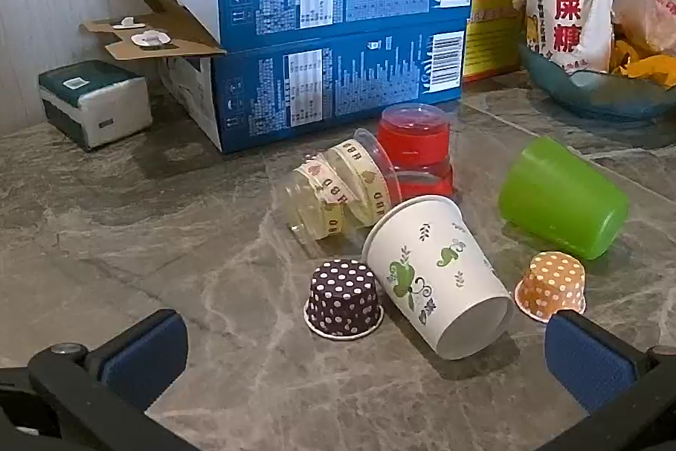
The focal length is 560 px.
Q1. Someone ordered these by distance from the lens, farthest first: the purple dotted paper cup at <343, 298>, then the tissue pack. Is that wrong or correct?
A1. wrong

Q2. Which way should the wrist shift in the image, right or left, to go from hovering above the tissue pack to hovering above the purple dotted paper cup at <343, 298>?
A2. right

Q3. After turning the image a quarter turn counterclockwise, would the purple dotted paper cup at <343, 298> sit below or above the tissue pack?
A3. above

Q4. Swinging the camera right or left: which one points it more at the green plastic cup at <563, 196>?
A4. right

